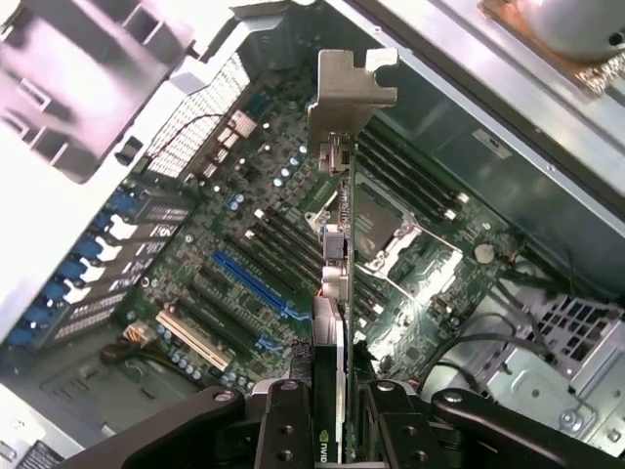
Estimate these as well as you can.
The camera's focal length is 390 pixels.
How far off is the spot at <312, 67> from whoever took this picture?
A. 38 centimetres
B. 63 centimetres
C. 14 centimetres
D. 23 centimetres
A
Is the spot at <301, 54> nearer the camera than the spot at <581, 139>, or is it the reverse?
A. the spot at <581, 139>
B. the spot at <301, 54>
B
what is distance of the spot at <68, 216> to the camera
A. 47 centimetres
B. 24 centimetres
B
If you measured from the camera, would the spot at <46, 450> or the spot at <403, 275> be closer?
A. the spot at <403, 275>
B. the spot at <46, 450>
B
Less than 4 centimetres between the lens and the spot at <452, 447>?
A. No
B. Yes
A
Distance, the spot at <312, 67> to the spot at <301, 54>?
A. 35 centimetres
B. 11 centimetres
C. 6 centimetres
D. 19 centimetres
C
